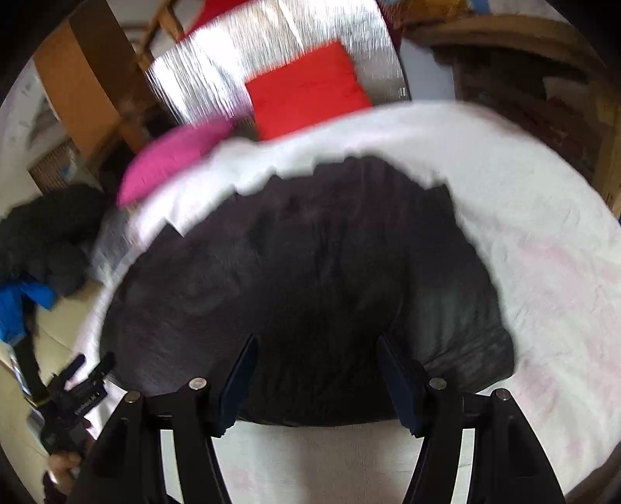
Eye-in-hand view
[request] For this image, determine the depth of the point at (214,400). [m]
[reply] Approximately 0.067 m.
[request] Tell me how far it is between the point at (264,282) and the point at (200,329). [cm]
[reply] Approximately 6.0 cm.
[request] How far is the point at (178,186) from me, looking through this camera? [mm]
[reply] Approximately 574 mm.
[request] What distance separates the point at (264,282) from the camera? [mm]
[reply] Approximately 166 mm.
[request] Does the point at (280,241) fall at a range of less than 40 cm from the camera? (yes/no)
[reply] Yes.
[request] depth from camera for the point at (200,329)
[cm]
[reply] Approximately 15.8 cm.
